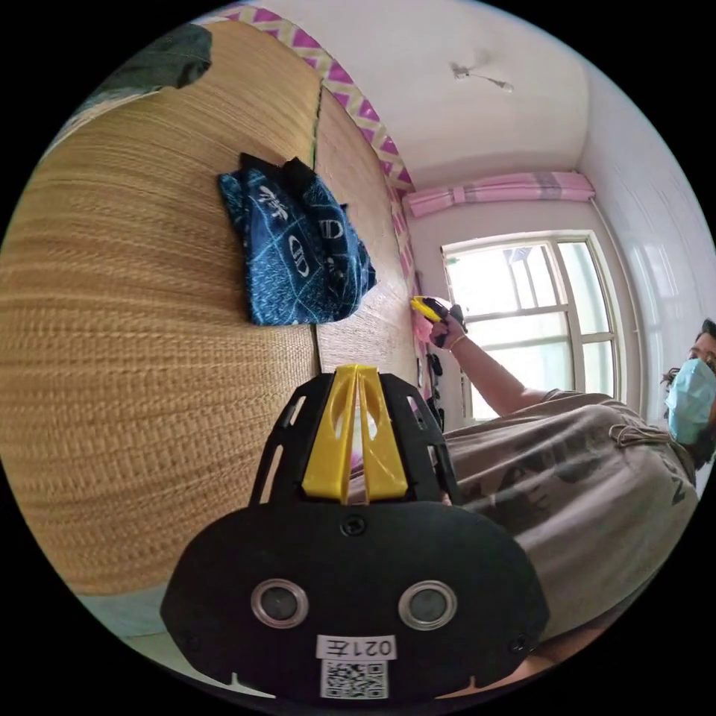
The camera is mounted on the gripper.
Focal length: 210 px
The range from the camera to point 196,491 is 0.196 m.
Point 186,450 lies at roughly 0.199 m from the camera.
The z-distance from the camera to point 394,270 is 1.217 m.
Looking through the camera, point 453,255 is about 1.946 m away.
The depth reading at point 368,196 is 0.998 m.
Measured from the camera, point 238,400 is 0.283 m away.
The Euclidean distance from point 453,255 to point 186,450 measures 2.473 m.
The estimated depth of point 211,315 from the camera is 0.252 m.
